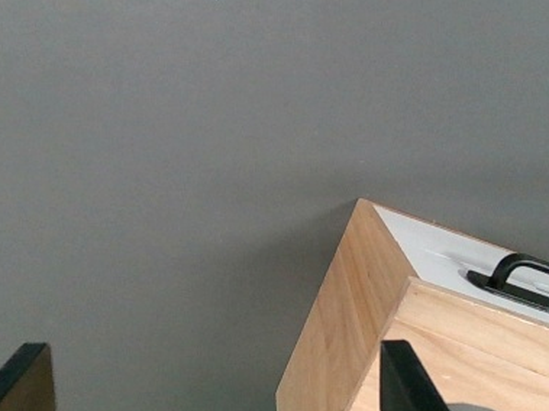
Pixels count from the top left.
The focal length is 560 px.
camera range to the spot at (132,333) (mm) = 650
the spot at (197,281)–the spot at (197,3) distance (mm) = 299
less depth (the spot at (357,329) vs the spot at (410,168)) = spot at (357,329)
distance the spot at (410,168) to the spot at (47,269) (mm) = 414
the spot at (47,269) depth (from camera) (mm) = 623
